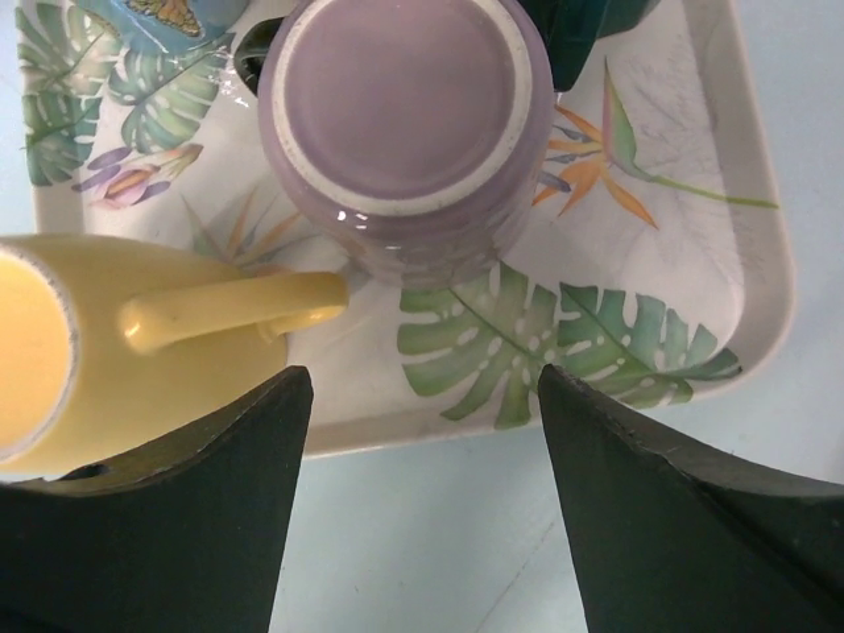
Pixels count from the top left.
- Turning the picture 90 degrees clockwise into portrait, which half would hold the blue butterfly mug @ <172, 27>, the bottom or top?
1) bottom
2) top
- 2
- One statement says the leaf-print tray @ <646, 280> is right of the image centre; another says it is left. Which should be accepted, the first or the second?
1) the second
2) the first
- 2
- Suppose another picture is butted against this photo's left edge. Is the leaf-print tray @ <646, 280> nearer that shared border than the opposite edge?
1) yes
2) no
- 2
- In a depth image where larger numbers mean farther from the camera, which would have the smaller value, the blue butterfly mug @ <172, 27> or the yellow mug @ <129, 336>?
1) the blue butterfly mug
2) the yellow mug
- 2
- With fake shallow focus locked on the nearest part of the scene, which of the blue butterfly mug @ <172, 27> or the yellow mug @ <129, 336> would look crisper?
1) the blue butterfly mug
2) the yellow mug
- 2
